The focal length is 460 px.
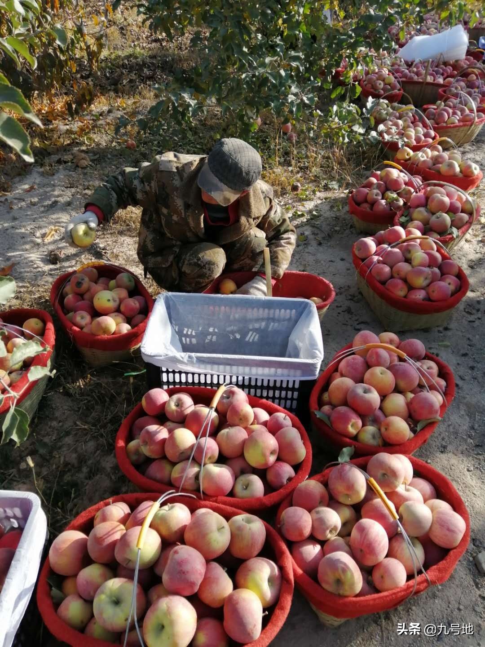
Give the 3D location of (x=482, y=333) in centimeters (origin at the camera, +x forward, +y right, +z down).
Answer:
(318, 166, 7)

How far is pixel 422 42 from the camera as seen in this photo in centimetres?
659

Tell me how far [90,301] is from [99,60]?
17.6 ft

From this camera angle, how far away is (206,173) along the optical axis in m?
2.46

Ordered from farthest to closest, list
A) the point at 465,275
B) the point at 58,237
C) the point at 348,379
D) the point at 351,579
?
the point at 58,237, the point at 465,275, the point at 348,379, the point at 351,579

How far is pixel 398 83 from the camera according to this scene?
241 inches

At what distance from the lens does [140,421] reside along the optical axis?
201cm

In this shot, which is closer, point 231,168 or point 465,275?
point 231,168

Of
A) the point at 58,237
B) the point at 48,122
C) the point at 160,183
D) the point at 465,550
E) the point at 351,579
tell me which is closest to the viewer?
the point at 351,579

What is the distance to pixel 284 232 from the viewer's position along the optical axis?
3109 millimetres

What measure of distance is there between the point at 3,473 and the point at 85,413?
0.49 m

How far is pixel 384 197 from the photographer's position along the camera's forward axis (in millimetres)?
3904

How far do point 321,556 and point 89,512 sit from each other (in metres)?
0.86

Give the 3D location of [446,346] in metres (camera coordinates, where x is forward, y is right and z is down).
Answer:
(3.06, 1.36, 0.15)

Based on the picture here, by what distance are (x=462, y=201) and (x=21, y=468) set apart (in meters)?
3.60

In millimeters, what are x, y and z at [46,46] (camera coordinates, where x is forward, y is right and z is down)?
(4582, -1949, -2764)

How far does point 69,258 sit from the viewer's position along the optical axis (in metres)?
3.74

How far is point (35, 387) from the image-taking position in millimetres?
2344

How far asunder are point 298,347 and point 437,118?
423 centimetres

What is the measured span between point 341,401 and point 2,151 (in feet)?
14.8

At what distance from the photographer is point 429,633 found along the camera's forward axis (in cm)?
181

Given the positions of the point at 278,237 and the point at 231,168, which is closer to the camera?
the point at 231,168
